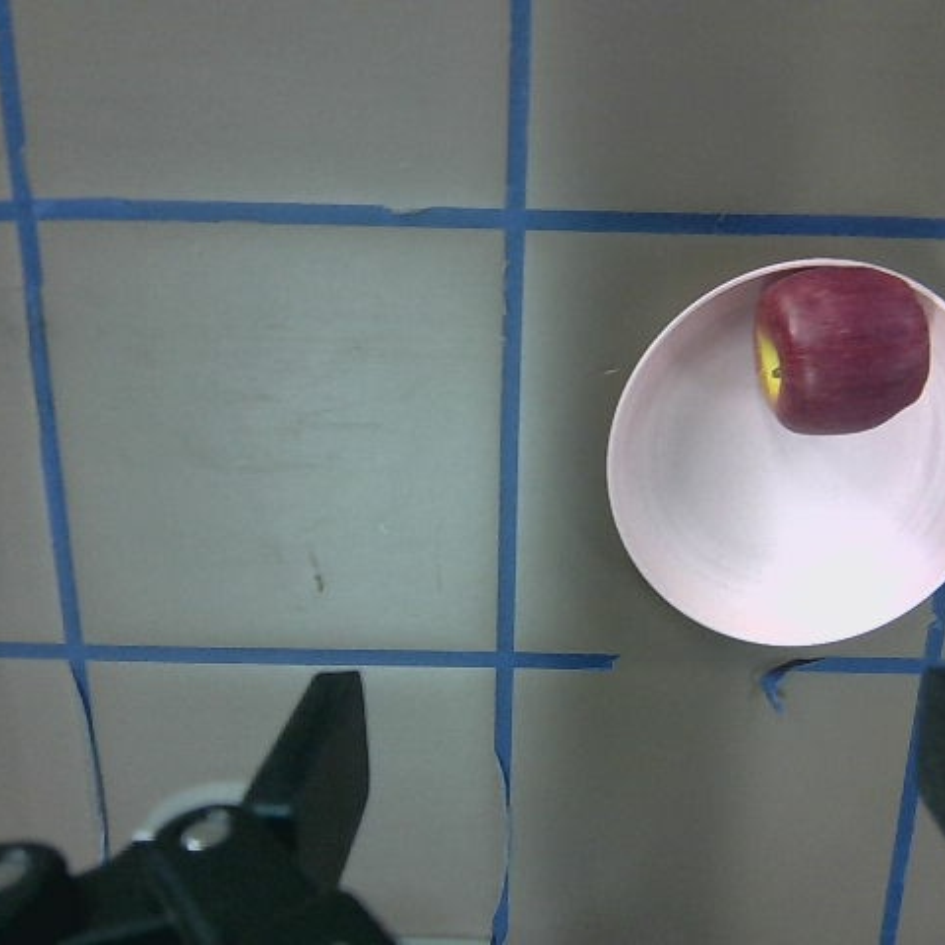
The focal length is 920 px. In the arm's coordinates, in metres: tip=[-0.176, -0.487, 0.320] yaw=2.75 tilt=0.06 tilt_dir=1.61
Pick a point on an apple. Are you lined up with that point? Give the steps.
Apple: pixel (839, 329)
Where the gripper would land: (593, 383)
Gap right in the image ≈ 0.102 m
Gap up in the image ≈ 0.034 m
Image right, in the arm's axes = (cos(yaw), sin(yaw)) = (cos(2.75), sin(2.75)) = (-0.924, 0.382)
Image up, in the arm's axes = (-sin(yaw), cos(yaw)) = (-0.382, -0.924)
Move = gap right · image right + gap up · image up = 0.102 · (-0.924, 0.382) + 0.034 · (-0.382, -0.924) = (-0.107, 0.008) m
Target = tip + move = (-0.176, -0.487) + (-0.107, 0.008) = (-0.283, -0.479) m
Length of the move = √((-0.107)² + 0.008²) = 0.107 m
Lined up (within 0.02 m)? 0.107 ≥ 0.02, so no
